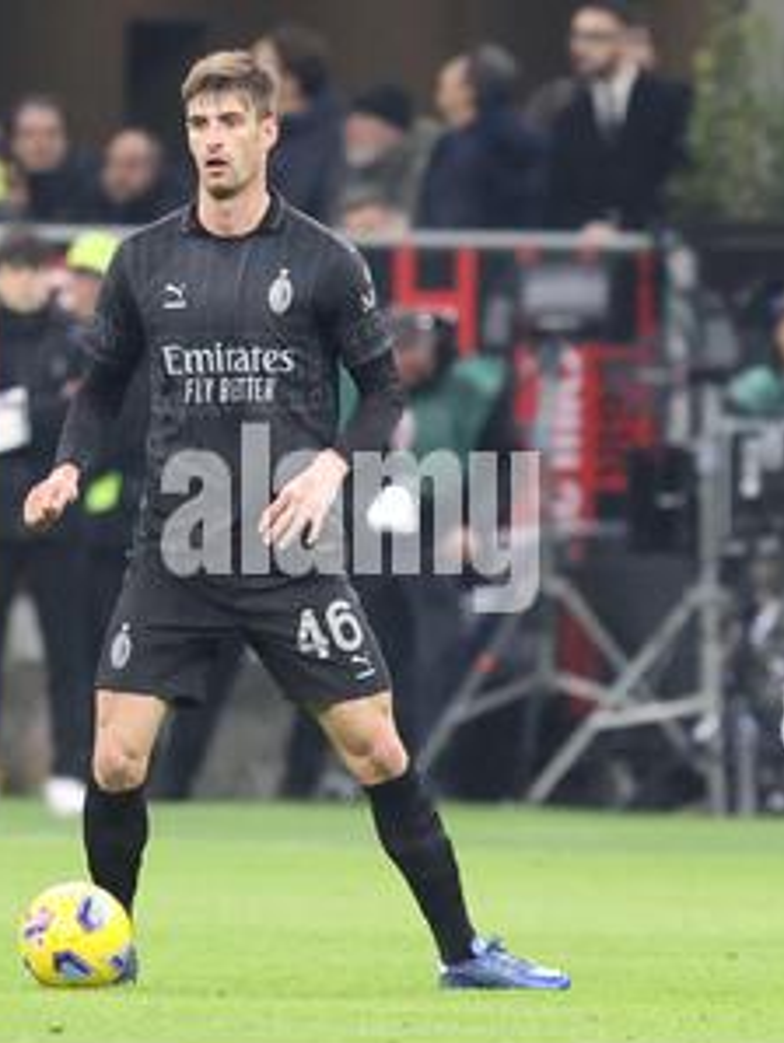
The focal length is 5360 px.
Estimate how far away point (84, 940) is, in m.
13.594
